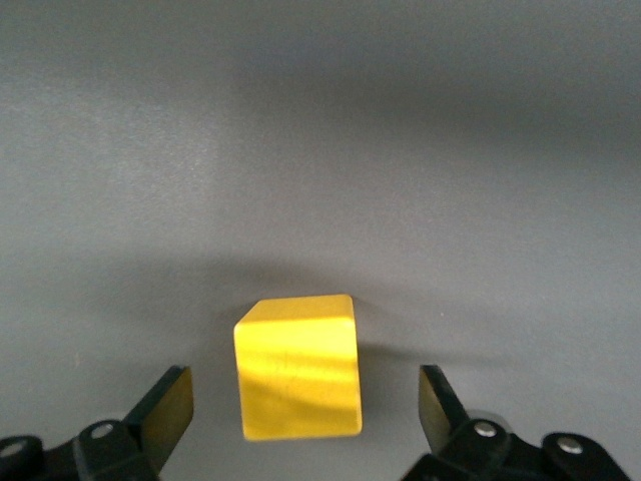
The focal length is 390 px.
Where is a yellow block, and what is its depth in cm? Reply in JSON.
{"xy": [296, 358], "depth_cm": 15.5}
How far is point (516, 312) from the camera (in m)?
0.201
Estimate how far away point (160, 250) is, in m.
0.205
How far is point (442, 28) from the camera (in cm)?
19.7
